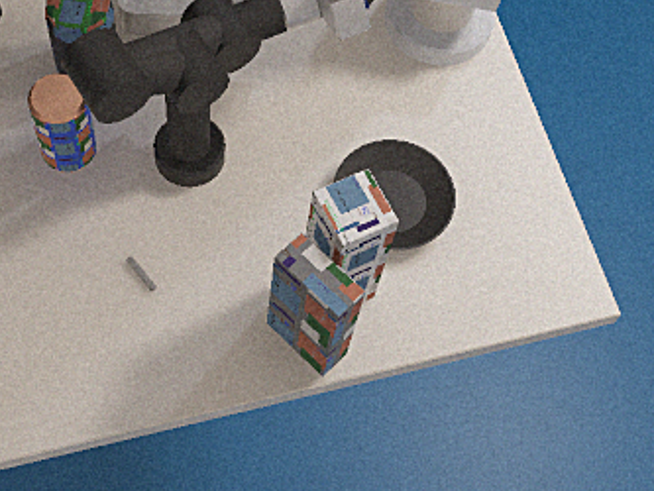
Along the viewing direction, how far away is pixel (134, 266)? 131 centimetres
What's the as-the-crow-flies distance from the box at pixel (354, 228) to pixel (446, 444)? 115 centimetres
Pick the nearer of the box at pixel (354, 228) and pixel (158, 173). the box at pixel (354, 228)
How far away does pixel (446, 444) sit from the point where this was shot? 220 centimetres
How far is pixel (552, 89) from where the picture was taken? 256 centimetres
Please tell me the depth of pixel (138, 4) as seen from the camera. 147 centimetres
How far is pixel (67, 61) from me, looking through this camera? 112 centimetres
